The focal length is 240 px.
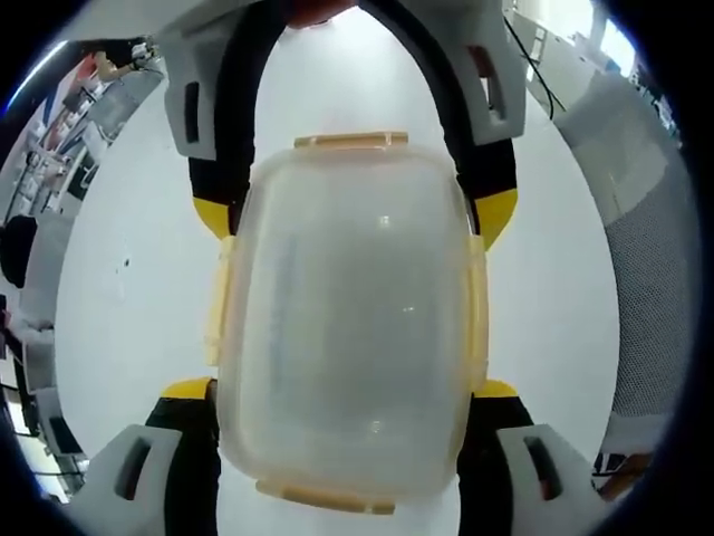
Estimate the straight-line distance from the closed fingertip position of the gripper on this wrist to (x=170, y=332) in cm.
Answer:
17.9

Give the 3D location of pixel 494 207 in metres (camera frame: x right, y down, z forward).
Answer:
(0.058, -0.025, 0.080)

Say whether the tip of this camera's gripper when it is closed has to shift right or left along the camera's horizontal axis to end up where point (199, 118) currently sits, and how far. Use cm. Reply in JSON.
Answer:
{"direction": "left", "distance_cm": 5.2}

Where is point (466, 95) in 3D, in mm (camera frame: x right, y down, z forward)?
(34, -51, 49)

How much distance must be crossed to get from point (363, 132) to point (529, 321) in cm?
22.0

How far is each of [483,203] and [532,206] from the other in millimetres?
137

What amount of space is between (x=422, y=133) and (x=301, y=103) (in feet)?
0.51

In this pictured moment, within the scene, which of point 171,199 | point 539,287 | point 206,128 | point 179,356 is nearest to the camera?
point 206,128

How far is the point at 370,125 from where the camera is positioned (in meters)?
0.20

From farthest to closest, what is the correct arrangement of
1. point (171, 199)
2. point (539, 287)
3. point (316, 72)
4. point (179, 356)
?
point (316, 72), point (171, 199), point (179, 356), point (539, 287)

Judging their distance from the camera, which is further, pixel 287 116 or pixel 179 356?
pixel 287 116

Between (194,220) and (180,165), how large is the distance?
12.8 centimetres

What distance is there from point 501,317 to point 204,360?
232 mm

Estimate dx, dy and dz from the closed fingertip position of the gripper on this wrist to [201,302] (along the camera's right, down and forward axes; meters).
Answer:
(-0.128, -0.023, 0.053)

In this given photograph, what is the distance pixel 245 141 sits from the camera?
0.260 feet

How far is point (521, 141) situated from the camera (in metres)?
0.18

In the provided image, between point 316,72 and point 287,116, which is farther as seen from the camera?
point 316,72

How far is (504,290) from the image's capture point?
5.65 inches

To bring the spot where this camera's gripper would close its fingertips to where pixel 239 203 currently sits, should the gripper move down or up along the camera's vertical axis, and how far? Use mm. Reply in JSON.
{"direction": "up", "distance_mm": 81}

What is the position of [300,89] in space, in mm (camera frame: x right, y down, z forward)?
(-67, -245, 248)

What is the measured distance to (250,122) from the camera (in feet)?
0.24

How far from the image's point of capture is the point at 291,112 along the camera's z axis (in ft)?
0.76

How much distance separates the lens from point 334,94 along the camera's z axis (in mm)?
233

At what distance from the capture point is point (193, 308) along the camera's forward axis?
6.96 inches

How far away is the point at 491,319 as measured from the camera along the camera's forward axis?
14.0 centimetres

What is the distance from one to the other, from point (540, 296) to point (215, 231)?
0.22 m

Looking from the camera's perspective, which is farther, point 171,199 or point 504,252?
point 171,199
